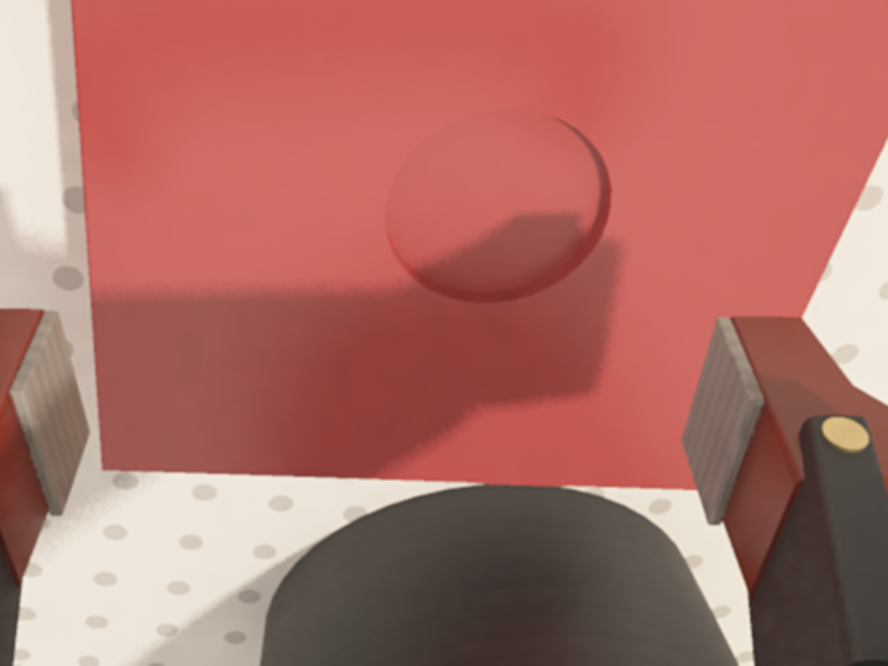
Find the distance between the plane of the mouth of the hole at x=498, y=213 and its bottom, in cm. 0.3 cm
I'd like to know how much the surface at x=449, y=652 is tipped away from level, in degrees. 87°
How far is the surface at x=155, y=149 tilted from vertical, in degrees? 90°
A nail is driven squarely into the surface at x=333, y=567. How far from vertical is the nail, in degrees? 85°
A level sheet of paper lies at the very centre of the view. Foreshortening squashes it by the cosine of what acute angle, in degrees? 40°
